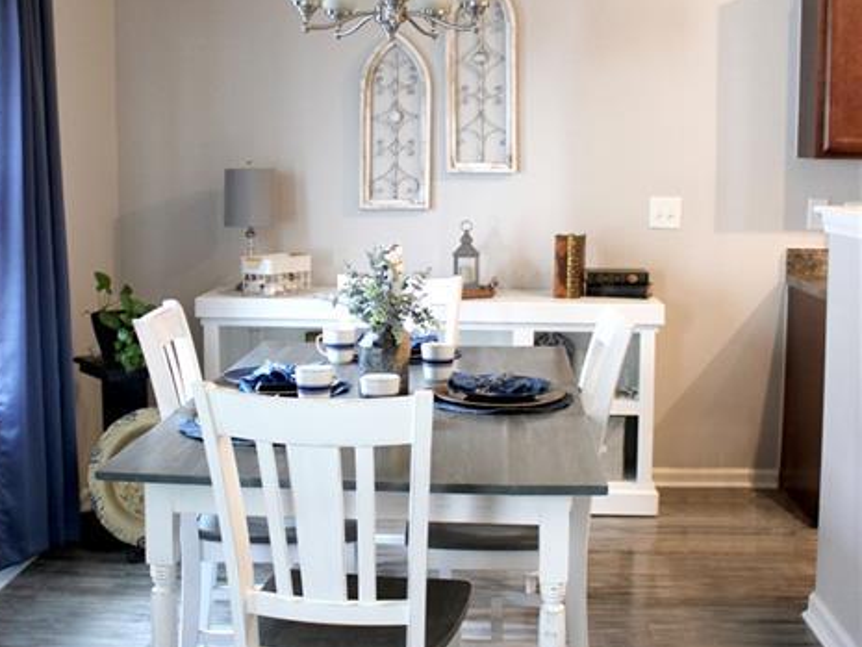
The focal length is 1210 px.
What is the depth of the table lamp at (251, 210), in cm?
485.5
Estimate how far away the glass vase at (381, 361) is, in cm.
314.6
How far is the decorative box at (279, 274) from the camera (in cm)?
486.3
